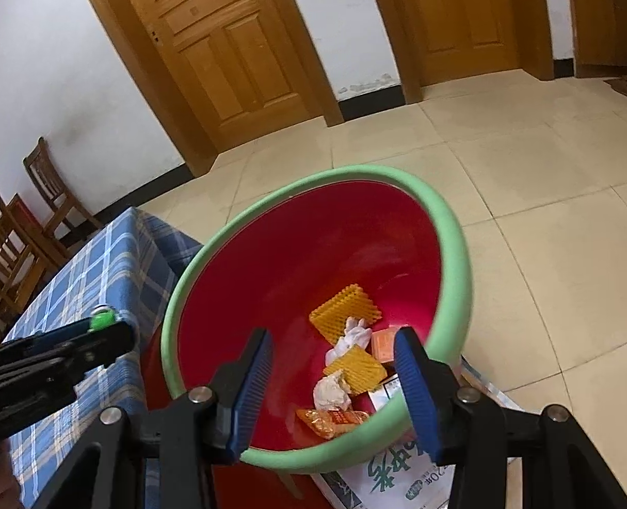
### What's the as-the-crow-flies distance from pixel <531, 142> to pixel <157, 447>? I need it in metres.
1.381 m.

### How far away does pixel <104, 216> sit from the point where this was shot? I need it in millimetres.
2081 mm.

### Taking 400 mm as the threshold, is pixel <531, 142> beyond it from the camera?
Yep.

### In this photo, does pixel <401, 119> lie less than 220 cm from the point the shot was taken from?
Yep.

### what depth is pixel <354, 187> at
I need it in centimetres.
26.9 cm.

